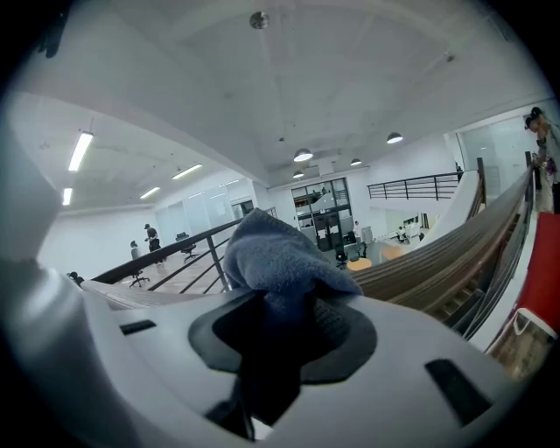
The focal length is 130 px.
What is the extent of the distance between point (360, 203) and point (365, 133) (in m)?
4.401

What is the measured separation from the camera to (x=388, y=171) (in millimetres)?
5241

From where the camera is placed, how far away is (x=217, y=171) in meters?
5.264

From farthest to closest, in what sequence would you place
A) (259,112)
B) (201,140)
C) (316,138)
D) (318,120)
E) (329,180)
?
(329,180) → (316,138) → (318,120) → (259,112) → (201,140)

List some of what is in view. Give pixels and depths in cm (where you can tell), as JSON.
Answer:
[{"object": "handrail", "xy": [437, 255]}, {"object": "cloth", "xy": [281, 255], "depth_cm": 9.4}]

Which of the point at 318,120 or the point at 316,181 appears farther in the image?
the point at 316,181

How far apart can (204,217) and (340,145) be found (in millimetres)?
6988

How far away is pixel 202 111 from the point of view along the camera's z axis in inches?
55.21

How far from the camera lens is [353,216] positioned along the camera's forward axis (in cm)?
775.8

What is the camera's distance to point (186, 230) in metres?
5.383

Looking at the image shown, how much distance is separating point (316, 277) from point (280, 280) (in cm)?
2.7

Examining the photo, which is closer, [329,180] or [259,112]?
[259,112]

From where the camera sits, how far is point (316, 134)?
168.20 inches

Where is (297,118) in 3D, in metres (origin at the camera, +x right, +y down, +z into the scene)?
(0.501, -2.966, 3.272)

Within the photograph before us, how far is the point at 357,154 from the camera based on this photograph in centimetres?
596.2

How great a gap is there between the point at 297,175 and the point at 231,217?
375.5 cm

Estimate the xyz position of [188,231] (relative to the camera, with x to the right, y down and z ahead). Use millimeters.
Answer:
(-4232, 494, 5372)

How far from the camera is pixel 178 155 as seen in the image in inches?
147.55
